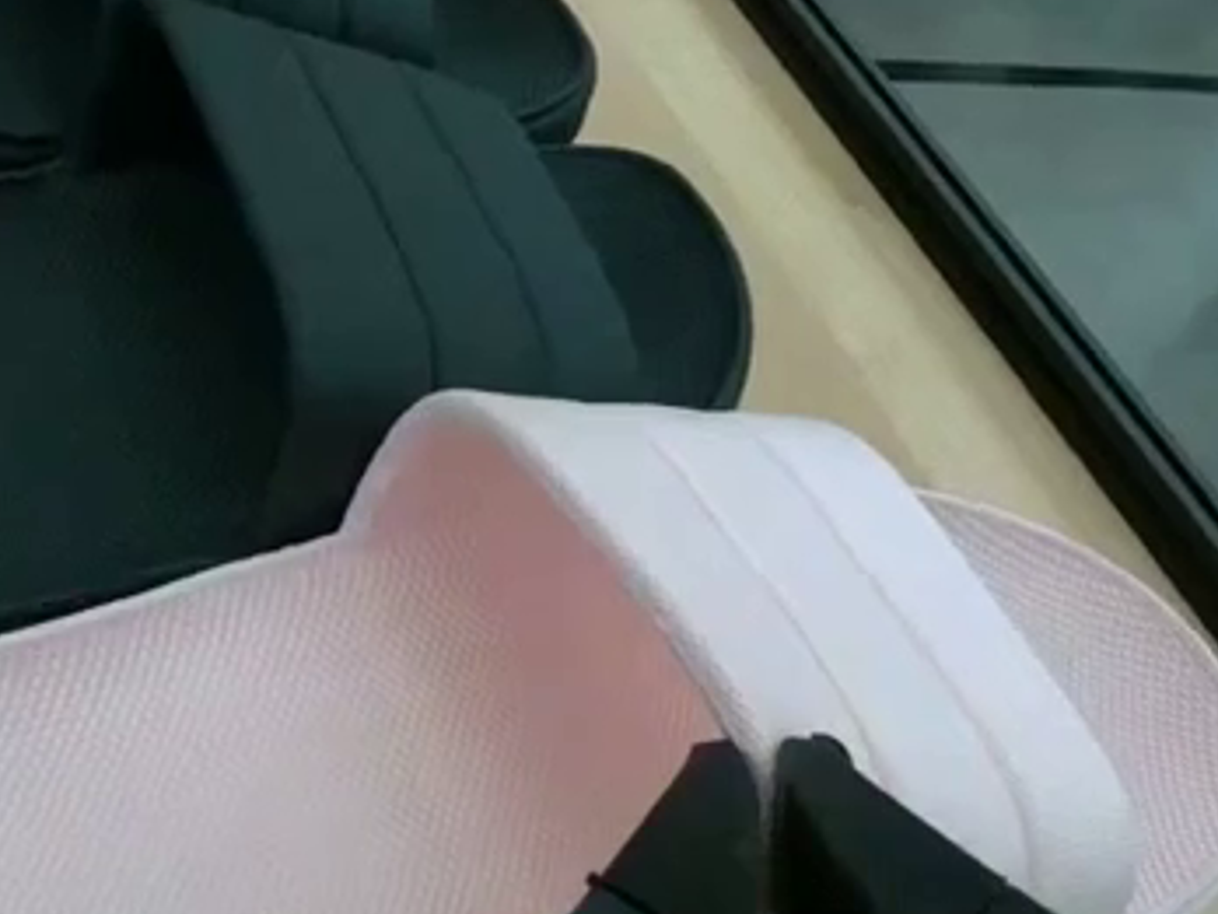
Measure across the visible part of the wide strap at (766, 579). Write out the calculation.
Real size ≈ 9.9 cm
Opposite edges: (464, 395), (1130, 802)
Size in pixels = √((1130 - 464)² + (802 - 395)²) = 781 px
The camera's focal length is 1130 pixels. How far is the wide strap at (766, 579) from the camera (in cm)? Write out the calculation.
Distance from the camera = focal length × real size / size in pixels = 1130 × 9.9 / 781 = 14.3 cm
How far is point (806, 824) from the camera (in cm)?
8.5
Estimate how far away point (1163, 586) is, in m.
0.348
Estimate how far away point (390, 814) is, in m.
0.152
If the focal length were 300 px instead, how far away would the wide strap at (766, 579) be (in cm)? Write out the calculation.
Distance from the camera = focal length × real size / size in pixels = 300 × 9.9 / 781 = 3.8 cm
